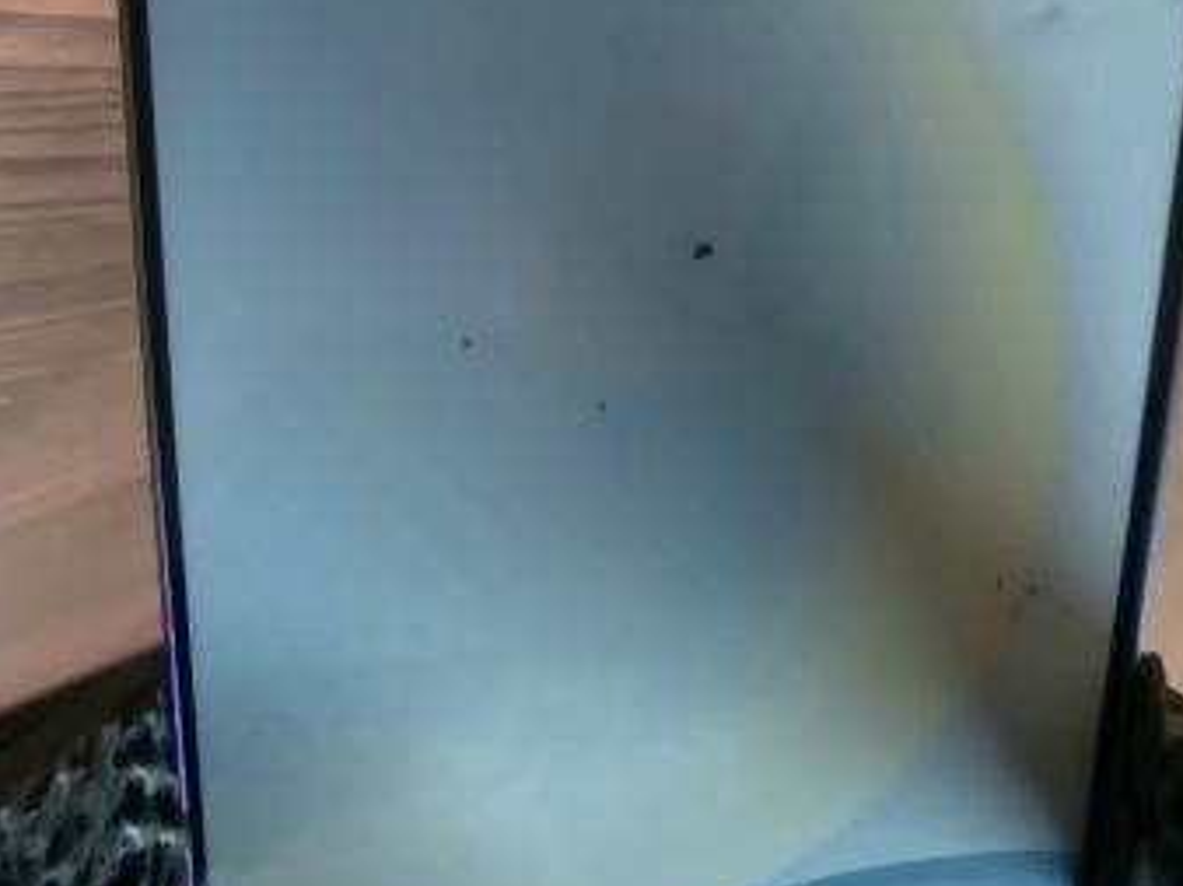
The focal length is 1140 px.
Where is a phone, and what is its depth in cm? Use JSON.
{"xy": [680, 8], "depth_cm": 7.5}
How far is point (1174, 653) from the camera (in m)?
0.875
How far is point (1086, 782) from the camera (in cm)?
8.8
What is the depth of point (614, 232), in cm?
7.9
